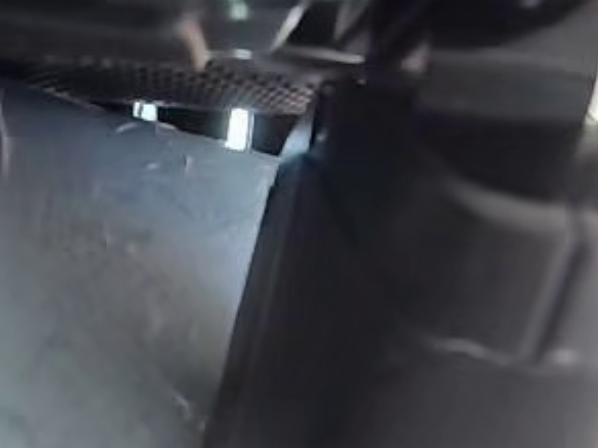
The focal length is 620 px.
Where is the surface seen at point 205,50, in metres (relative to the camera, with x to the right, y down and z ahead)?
(-0.009, -0.017, 0.060)

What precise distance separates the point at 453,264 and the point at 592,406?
0.066ft

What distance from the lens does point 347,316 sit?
5.8 cm

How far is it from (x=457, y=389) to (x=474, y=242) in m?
0.014

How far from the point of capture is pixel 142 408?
0.085 m

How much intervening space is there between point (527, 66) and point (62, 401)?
6.8 centimetres

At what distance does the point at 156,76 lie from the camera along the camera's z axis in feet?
0.274

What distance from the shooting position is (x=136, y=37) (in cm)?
5.7

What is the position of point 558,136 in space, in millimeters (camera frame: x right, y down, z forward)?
(21, -7, 57)

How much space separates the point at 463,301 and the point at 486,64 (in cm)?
1.9

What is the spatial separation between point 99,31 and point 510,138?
0.037 meters

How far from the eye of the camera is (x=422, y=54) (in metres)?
0.053

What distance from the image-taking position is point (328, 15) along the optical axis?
57mm

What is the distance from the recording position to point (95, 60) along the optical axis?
67mm

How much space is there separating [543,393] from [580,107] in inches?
0.98

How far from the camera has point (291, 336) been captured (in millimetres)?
64

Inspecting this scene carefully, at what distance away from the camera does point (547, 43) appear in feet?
0.179

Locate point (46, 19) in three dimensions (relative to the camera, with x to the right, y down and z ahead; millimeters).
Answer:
(-23, -19, 54)
